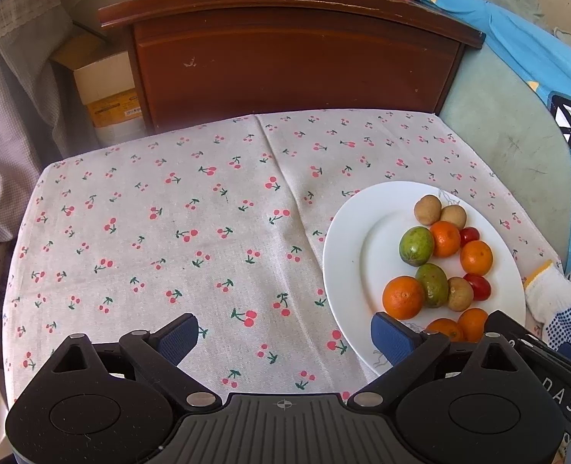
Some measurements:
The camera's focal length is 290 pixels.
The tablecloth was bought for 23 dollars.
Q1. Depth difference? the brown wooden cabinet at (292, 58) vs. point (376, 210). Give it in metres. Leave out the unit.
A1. 0.052

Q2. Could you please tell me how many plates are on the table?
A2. One plate

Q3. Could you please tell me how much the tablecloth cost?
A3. 23 dollars

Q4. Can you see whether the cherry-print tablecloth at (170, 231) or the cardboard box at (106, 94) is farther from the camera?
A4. cardboard box

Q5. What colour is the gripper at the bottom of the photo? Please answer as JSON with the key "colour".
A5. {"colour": "black"}

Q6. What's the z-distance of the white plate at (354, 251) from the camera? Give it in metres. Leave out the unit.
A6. 0.221

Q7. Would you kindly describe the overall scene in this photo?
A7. A table is covered with a pale cloth that has a small red and green print. On the right side, a plate holds a mix of round items in orange, red, green and brown. A brown wooden piece of furniture stands behind the table, and the gripper can be seen along the bottom edge.

